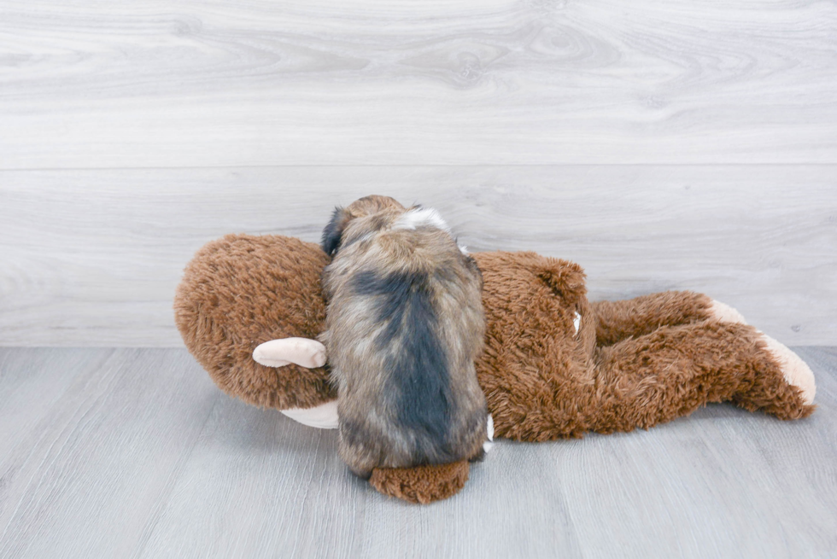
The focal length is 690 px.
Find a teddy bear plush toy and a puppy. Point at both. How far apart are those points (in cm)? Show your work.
Teddy bear plush toy: at (518, 363), depth ≈ 71.5 cm
Puppy: at (402, 337), depth ≈ 60.1 cm
Difference across the image ≈ 12.2 cm
Depth difference = 71.5 − 60.1 = 11.4 cm
Distance = √(difference across the image² + depth difference²) = √(12.2² + 11.4²) = 16.7 cm
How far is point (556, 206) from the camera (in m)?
0.828
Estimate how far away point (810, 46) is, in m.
0.770
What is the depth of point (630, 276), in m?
0.866
